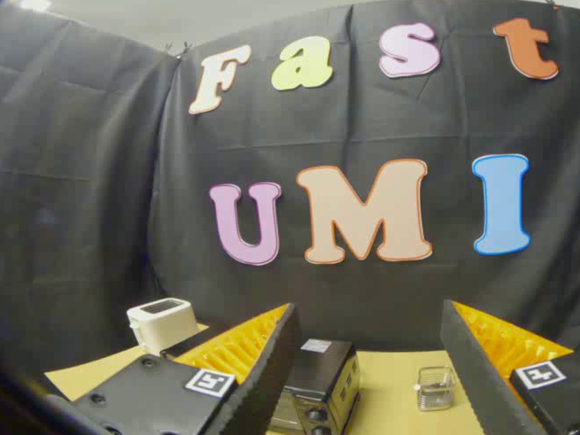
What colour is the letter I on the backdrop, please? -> The letter I is blue.
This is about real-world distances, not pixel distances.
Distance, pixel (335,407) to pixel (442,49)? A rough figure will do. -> 103 cm
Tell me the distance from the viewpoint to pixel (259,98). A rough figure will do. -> 91 cm
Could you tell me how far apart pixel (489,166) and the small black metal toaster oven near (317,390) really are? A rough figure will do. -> 71 cm
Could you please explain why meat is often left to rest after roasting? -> Resting helps the meat keep more of its juices when it is sliced.
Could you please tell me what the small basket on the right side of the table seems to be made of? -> It seems to be made of metal wire.
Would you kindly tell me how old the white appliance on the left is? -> I'm afraid I can't tell its age from the photo.
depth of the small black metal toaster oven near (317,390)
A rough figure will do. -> 39 cm
